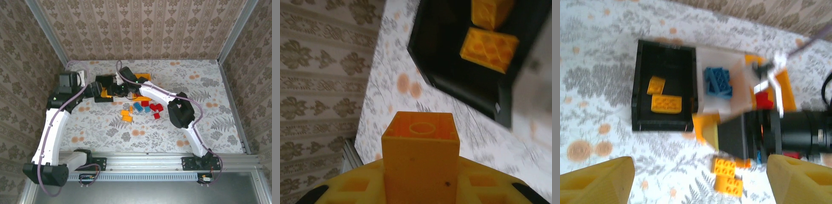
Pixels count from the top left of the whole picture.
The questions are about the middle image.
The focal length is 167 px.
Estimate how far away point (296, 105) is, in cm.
43.1
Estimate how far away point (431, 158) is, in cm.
6.5
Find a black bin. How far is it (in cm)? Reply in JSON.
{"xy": [458, 72], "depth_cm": 21.9}
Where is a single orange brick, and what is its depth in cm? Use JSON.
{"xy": [420, 157], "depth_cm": 6.5}
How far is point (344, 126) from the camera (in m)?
0.546
